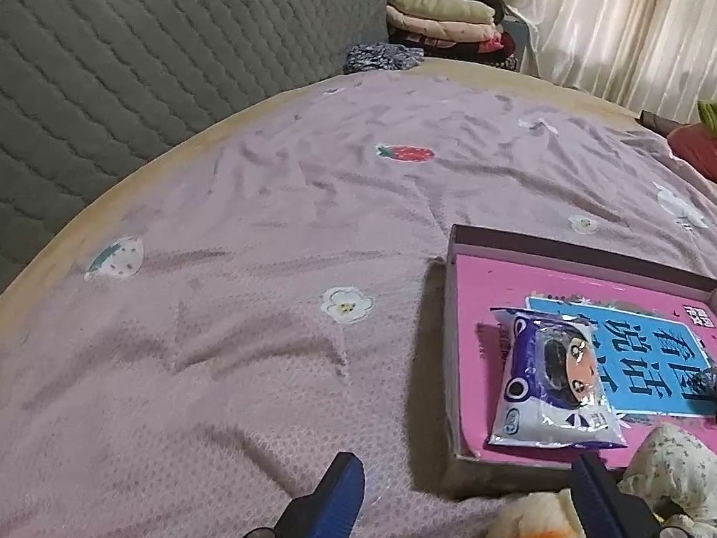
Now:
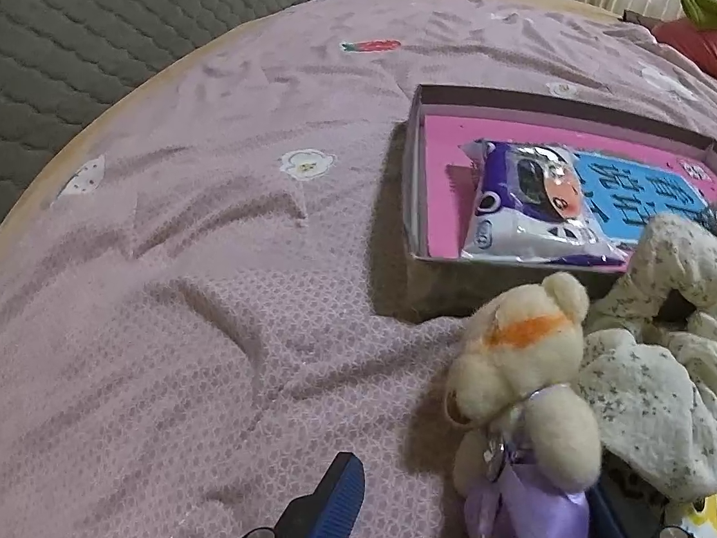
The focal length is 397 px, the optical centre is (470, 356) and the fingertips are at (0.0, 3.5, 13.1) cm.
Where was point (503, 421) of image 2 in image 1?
out of view
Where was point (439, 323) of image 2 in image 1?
[471, 504]
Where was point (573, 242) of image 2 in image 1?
[586, 430]
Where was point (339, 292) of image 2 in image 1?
[383, 461]
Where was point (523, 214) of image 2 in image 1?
[546, 403]
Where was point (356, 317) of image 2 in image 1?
[400, 490]
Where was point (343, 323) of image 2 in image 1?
[389, 496]
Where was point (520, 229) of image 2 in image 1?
[544, 419]
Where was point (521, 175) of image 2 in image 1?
[547, 360]
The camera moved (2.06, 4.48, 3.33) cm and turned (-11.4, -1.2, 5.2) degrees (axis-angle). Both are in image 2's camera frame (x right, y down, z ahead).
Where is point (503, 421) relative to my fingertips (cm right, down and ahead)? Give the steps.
Same point in image 1: out of view, so can't triangulate
Depth ≈ 10.1 cm
Right of the camera = (x - centre x) · depth / focal length = (503 - 470) · 10.1 / 397 = 0.8 cm
Down from the camera = (y - centre y) · depth / focal length = (421 - 356) · 10.1 / 397 = 1.7 cm
Offset = (right, down, depth) - fingertips = (0.8, 1.7, 10.1) - (0.0, 3.5, 13.1) = (0.8, -1.8, -3.0) cm
If I closed now, would that point be between the fingertips? no
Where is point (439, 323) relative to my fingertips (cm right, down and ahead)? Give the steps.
Same point in image 1: (471, 504)
Lens distortion: too large to triangulate
Depth ≈ 15.2 cm
Right of the camera = (x - centre x) · depth / focal length = (439 - 470) · 15.2 / 397 = -1.2 cm
Down from the camera = (y - centre y) · depth / focal length = (323 - 356) · 15.2 / 397 = -1.3 cm
Offset = (right, down, depth) - fingertips = (-1.2, -1.3, 15.2) - (0.0, 3.5, 13.1) = (-1.2, -4.8, 2.1) cm
If I closed now, would that point be between the fingertips? no
